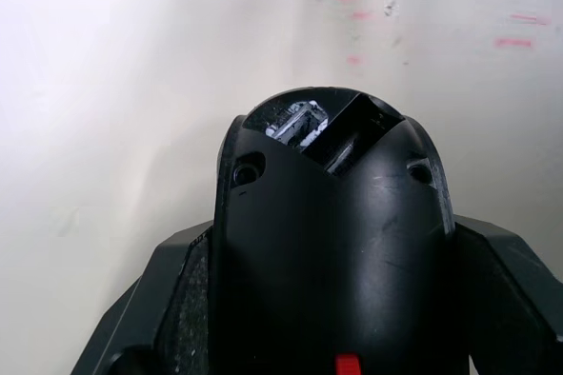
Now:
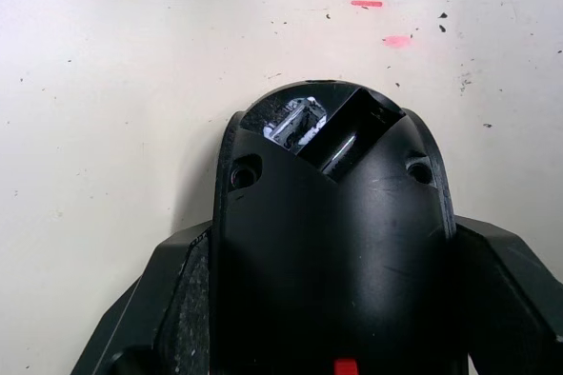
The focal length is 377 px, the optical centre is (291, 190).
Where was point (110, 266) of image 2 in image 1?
[176, 103]
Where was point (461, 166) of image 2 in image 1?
[386, 74]
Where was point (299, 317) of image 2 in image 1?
moved
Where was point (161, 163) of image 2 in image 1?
[211, 57]
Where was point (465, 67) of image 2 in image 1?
[399, 25]
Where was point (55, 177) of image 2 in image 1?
[149, 59]
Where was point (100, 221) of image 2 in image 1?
[173, 81]
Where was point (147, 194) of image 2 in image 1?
[201, 71]
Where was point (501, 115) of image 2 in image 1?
[416, 51]
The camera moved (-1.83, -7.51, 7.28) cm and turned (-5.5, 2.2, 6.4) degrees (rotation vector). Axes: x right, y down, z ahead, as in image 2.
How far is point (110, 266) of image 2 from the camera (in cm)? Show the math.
Match in image 1: (176, 103)
Lens distortion: small
With the camera's turn undone = (176, 103) rotated by (5.5, -2.2, -6.4) degrees = (145, 77)
Parallax in y = 77 - 266 = -189 px
Pixels from centre = 77 - 190 = -113 px
Depth = (focal length · move down - pixels from centre · move ahead) / parallax = (377 · (-7.51) - (-113) · 7.28) / (-189) = (-2831.27 - (-822.64)) / (-189) = -2008.63 / (-189) = 10.6 cm
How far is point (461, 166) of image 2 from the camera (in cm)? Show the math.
Match in image 1: (386, 74)
Lens distortion: small
With the camera's turn undone = (386, 74) rotated by (5.5, -2.2, -6.4) degrees = (358, 25)
Parallax in y = 25 - 166 = -141 px
Pixels from centre = 25 - 190 = -165 px
Depth = (focal length · move down - pixels from centre · move ahead) / parallax = (377 · (-7.51) - (-165) · 7.28) / (-141) = (-2831.27 - (-1201.2)) / (-141) = -1630.07 / (-141) = 11.6 cm
